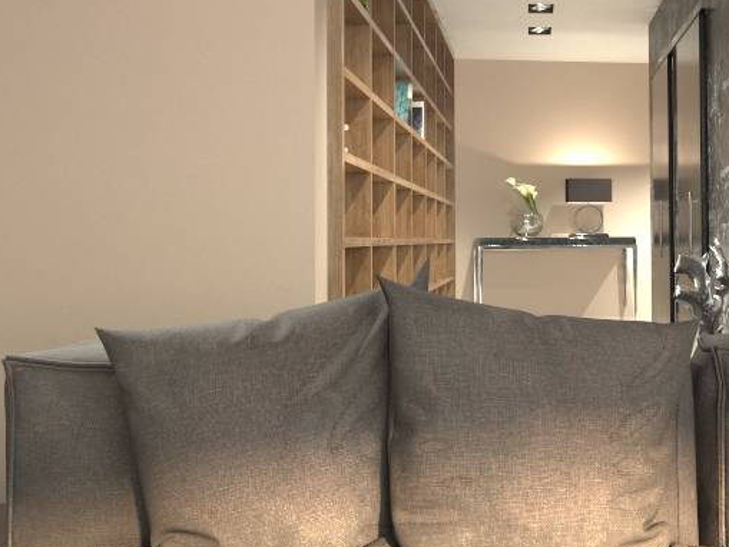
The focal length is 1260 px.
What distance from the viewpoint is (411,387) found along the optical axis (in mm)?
1700

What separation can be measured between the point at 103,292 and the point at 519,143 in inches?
294

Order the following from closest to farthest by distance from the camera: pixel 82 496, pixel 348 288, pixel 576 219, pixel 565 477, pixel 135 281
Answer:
pixel 565 477 < pixel 82 496 < pixel 135 281 < pixel 348 288 < pixel 576 219

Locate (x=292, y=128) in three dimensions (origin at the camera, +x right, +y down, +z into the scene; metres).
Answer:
(-0.23, -0.49, 4.34)

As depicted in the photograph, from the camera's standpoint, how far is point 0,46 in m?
4.46

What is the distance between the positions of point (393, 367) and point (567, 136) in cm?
1001

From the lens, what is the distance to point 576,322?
5.87 ft

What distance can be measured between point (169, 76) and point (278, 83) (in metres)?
0.36

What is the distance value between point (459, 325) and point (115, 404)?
0.57 meters

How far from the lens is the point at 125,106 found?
14.5 feet

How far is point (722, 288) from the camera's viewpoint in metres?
2.57

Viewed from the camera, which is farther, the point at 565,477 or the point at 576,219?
the point at 576,219

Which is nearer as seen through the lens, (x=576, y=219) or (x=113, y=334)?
(x=113, y=334)

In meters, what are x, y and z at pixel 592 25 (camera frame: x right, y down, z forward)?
(1.72, -1.91, 9.48)

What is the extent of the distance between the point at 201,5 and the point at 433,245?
4993 millimetres

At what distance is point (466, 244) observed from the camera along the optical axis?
37.7ft

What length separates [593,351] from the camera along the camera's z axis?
1746 mm

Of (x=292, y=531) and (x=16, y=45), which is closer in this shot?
(x=292, y=531)

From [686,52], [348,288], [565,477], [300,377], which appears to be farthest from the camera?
[686,52]

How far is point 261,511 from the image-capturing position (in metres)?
1.73

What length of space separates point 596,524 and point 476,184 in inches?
390

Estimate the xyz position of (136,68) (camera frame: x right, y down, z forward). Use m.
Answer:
(-0.74, -0.69, 4.41)

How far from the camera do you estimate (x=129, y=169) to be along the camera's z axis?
4413mm
